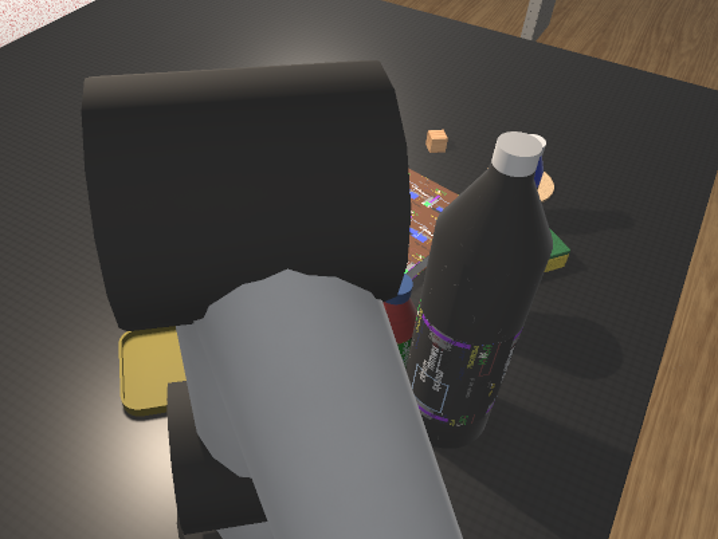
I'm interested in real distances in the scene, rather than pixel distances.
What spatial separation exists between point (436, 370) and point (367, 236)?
0.34 meters

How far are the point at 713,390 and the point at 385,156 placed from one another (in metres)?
1.52

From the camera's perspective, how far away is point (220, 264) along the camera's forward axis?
252 millimetres

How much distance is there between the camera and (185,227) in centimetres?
24.1

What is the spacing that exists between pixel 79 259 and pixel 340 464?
629mm

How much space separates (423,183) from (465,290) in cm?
43.0

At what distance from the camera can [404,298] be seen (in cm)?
60.3

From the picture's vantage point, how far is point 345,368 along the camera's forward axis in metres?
0.27

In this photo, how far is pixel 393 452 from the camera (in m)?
0.27

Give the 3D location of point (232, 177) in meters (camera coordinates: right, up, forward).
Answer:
(-0.046, 0.033, 0.244)

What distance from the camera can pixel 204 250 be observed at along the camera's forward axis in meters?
0.25

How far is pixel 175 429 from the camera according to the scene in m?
0.42

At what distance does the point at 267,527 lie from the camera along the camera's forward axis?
486 mm

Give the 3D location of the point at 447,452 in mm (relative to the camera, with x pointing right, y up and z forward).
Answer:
(84, -175, 642)

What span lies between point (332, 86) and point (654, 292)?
67.4cm

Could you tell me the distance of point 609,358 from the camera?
2.443 ft

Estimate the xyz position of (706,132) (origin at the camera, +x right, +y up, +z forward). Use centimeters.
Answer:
(53.9, 21.2, 110.0)

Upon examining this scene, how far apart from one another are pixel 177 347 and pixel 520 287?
377mm
